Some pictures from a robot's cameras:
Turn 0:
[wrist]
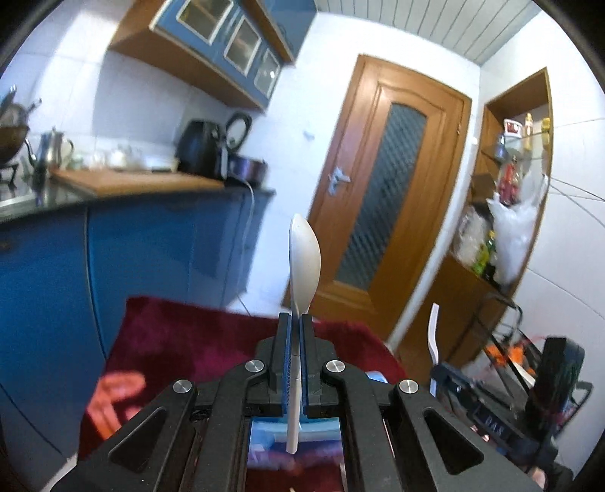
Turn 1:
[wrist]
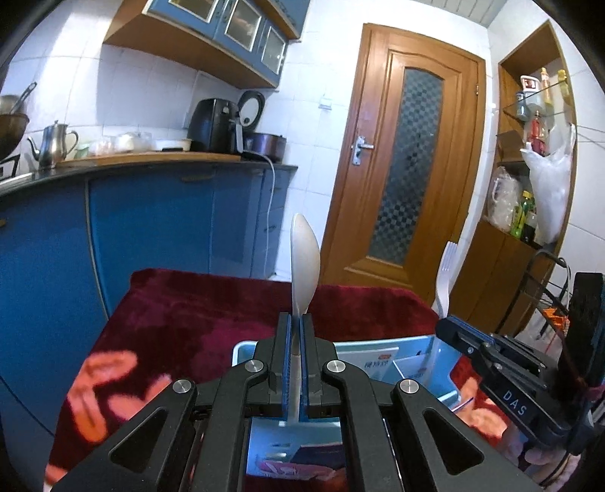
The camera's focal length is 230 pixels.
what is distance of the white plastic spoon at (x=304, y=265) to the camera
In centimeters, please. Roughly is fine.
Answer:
Looks like 12 cm.
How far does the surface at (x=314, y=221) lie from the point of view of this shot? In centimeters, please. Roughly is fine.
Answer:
Approximately 150 cm.
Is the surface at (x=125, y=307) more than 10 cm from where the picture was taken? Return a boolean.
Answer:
True
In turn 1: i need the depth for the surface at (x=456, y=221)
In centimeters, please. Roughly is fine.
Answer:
119 cm from the camera.
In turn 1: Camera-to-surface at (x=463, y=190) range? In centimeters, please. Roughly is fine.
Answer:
The surface at (x=463, y=190) sits about 112 cm away.
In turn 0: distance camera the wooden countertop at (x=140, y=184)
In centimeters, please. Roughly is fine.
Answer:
48 cm.
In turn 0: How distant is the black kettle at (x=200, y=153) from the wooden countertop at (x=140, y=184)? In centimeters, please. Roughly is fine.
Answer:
About 56 cm, straight-line.
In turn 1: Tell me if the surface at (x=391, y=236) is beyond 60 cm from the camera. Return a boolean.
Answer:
True
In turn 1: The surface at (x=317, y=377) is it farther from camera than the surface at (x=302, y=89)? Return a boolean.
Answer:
False
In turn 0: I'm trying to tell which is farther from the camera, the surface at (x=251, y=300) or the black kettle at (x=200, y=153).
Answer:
My answer is the surface at (x=251, y=300).
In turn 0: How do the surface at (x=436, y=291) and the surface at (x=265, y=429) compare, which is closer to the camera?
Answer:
The surface at (x=265, y=429) is nearer.
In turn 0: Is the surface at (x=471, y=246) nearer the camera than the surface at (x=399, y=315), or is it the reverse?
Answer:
The surface at (x=471, y=246), by the look of it.
